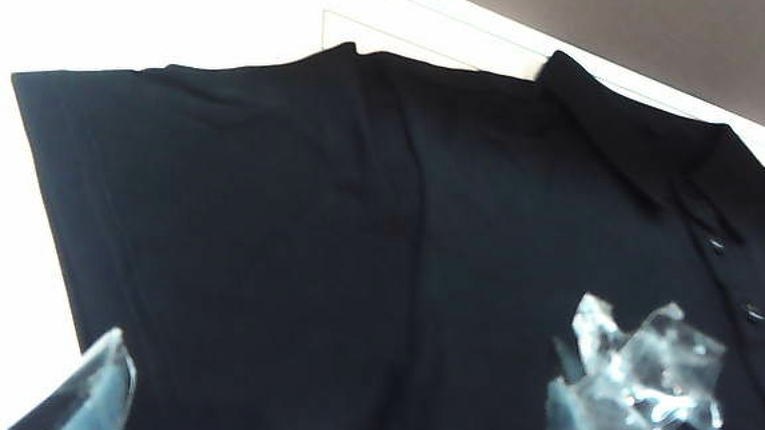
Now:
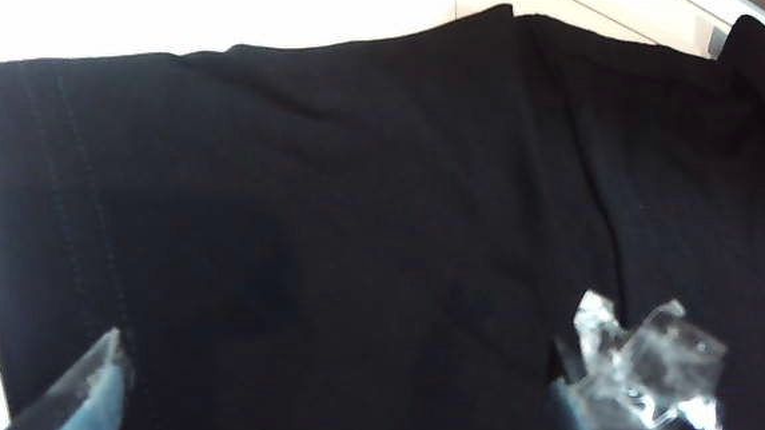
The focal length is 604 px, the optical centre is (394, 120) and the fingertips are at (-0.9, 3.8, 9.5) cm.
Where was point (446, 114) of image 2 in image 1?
[306, 105]
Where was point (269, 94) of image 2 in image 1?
[190, 90]
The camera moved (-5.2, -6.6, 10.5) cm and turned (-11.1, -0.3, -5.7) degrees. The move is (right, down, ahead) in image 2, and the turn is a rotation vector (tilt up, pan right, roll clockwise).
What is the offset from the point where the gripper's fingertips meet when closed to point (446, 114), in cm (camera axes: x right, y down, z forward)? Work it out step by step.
Match in image 1: (306, 105)
Lens distortion: small
Without the rotation = (306, 105) rotated by (11.1, 0.3, 5.7) degrees = (315, -23)
Disparity in y = -23 - 114 = -137 px
Pixels from centre = -23 - 120 = -143 px
Depth = (focal length · move down - pixels from centre · move ahead) / disparity = (604 · (-6.6) - (-143) · 10.5) / (-137) = (-3986.4 - (-1501.5)) / (-137) = -2484.9 / (-137) = 18.1 cm
Right of the camera = (x - centre x) · depth / focal length = (446 - 394) · 18.1 / 604 = 1.6 cm
Down from the camera = (y - centre y) · depth / focal length = (114 - 120) · 18.1 / 604 = -0.2 cm
Offset = (right, down, depth) - fingertips = (1.6, -0.2, 18.1) - (-0.9, 3.8, 9.5) = (2.5, -4.0, 8.6) cm
Would the fingertips close on that exact spot? no
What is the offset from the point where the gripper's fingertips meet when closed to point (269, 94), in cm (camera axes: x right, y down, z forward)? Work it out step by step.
Match in image 1: (190, 90)
Lens distortion: small
Without the rotation = (190, 90) rotated by (11.1, 0.3, 5.7) degrees = (197, -51)
Disparity in y = -51 - 94 = -145 px
Pixels from centre = -51 - 120 = -171 px
Depth = (focal length · move down - pixels from centre · move ahead) / disparity = (604 · (-6.6) - (-171) · 10.5) / (-145) = (-3986.4 - (-1795.5)) / (-145) = -2190.9 / (-145) = 15.1 cm
Right of the camera = (x - centre x) · depth / focal length = (269 - 394) · 15.1 / 604 = -3.1 cm
Down from the camera = (y - centre y) · depth / focal length = (94 - 120) · 15.1 / 604 = -0.6 cm
Offset = (right, down, depth) - fingertips = (-3.1, -0.6, 15.1) - (-0.9, 3.8, 9.5) = (-2.2, -4.4, 5.6) cm
Would the fingertips close on that exact spot? no
